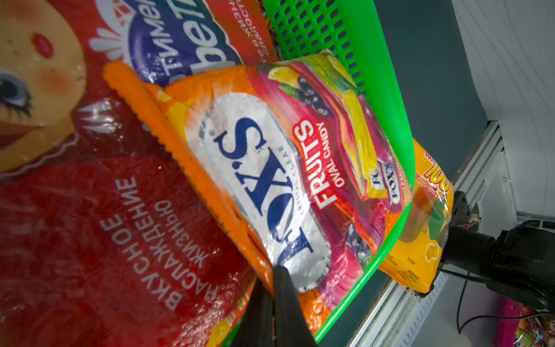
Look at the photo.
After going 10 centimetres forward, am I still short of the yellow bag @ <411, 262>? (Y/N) N.
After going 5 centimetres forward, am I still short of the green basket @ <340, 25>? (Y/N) Y.
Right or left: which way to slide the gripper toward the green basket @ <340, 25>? Confirmed: right.
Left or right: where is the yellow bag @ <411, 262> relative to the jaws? Pretty sure it's right.
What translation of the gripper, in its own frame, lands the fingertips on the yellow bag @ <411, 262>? Move the gripper 14.4 centimetres to the right, 8.7 centimetres down and 7.8 centimetres forward.
